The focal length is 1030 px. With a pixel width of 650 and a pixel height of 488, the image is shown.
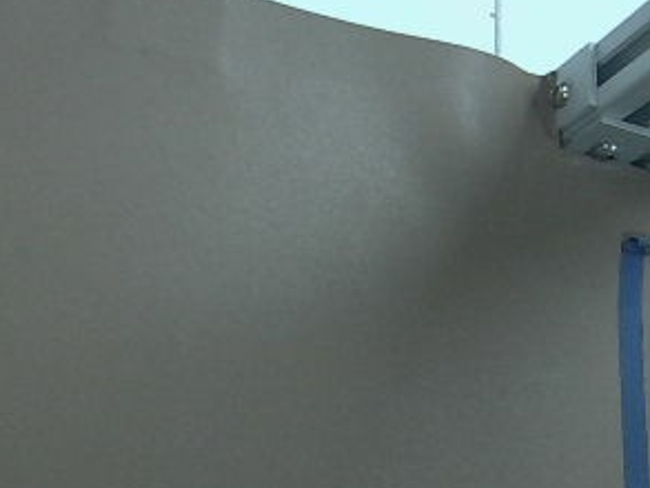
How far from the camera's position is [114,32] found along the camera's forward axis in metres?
0.333

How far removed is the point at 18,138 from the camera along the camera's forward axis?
12.11 inches

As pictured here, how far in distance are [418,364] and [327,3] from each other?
23.6 cm

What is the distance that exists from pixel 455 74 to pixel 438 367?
0.110 meters

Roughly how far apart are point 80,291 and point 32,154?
0.046m

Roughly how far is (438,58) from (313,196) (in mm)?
78

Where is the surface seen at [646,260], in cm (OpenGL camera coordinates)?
(11.6, -0.6, -38.7)

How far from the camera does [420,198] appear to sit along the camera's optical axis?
0.357 metres

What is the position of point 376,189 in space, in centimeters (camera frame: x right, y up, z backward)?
(1.7, 1.8, -35.2)

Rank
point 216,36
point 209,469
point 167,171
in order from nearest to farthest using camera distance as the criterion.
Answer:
point 209,469, point 167,171, point 216,36

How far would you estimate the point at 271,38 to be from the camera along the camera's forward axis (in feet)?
1.169

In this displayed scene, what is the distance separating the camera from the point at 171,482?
0.290 metres

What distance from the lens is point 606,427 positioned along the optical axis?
35.5cm

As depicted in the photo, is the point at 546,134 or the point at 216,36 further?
the point at 546,134

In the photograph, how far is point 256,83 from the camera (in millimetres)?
348

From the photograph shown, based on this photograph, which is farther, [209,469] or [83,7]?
[83,7]

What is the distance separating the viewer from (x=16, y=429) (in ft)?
0.911

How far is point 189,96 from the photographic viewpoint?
336 millimetres

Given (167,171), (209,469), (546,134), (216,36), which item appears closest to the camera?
(209,469)

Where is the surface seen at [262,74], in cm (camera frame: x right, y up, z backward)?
(-2.1, 5.7, -35.0)

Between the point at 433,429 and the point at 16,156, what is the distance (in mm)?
155

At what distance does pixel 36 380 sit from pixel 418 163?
15.2cm

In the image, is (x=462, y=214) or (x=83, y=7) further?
(x=462, y=214)
